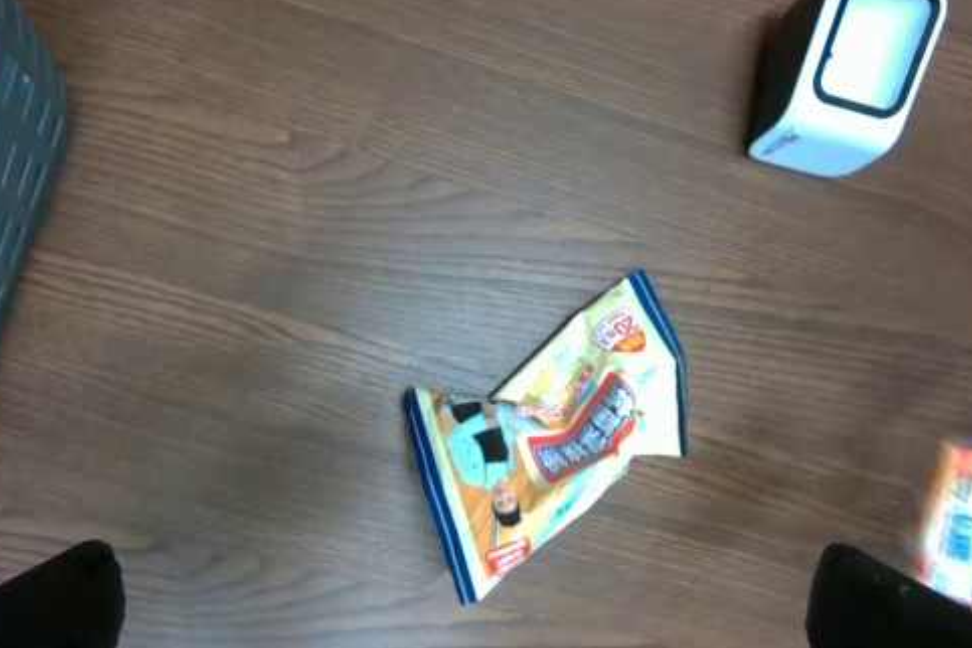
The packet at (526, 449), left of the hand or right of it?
Right.
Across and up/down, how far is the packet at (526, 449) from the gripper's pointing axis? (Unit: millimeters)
45 mm to the right; 168 mm down.
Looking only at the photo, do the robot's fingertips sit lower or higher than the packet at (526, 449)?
Lower.
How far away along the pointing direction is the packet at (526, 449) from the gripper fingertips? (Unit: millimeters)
275 mm.
